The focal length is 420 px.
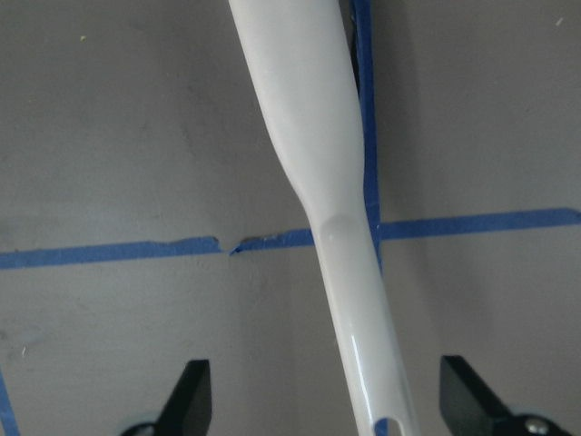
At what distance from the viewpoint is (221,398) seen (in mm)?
259

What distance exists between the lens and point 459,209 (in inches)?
8.72

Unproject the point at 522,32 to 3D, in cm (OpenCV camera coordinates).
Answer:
(10.9, -8.8, 19.8)

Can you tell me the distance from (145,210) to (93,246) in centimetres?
3.9

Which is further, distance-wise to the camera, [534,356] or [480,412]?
[534,356]

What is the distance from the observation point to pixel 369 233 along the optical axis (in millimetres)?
172

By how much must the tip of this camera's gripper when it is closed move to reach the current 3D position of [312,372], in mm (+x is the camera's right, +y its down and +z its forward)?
(0, 34, 91)

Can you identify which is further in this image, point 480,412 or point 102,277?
point 102,277

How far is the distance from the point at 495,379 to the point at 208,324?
0.171 meters

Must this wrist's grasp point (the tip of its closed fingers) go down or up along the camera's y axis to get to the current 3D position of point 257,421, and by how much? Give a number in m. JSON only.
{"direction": "down", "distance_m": 0.068}

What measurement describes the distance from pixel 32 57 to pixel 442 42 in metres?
0.203

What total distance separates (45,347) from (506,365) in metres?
0.274

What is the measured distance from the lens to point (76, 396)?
26.4 centimetres

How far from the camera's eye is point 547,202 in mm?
219

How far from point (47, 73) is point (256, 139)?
0.111 metres

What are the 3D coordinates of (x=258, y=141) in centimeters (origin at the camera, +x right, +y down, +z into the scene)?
(-1.7, -4.0, 21.7)

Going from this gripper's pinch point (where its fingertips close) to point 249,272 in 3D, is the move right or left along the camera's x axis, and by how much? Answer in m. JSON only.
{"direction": "left", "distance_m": 0.036}

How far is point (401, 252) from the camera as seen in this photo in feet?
0.751

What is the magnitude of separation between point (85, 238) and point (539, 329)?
260 millimetres

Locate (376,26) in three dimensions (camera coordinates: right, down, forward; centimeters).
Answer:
(4.0, -9.2, 20.0)

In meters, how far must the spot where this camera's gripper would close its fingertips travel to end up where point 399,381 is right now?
0.033

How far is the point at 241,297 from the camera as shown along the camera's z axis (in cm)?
24.0

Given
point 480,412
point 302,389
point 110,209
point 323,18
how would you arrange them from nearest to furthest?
point 480,412 < point 323,18 < point 110,209 < point 302,389

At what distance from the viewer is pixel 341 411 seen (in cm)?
25.8

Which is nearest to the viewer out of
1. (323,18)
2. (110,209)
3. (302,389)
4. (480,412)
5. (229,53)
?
(480,412)

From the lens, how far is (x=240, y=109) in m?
0.213

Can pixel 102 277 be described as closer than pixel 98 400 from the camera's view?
Yes
